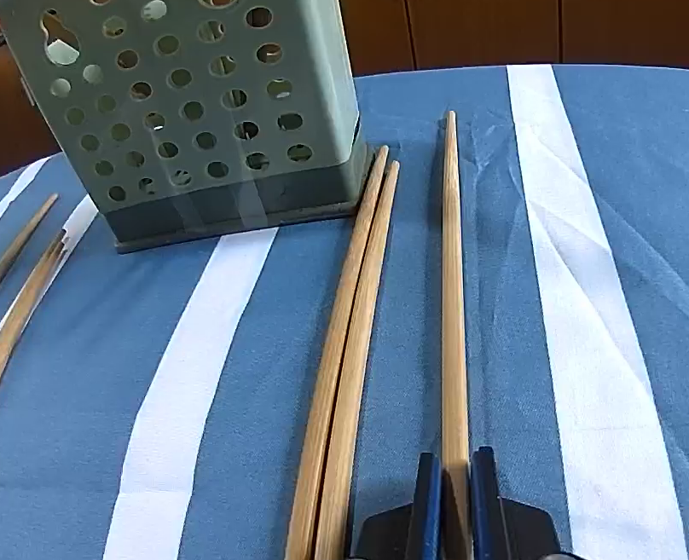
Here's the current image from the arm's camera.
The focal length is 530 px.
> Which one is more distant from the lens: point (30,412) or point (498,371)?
Point (30,412).
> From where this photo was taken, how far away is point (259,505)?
13.2 cm.
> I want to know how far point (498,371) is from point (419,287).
4.4 cm.
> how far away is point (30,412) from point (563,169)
24.6 cm.
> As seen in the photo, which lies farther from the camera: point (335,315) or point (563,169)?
Point (563,169).
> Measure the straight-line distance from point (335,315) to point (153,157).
10.9 cm.
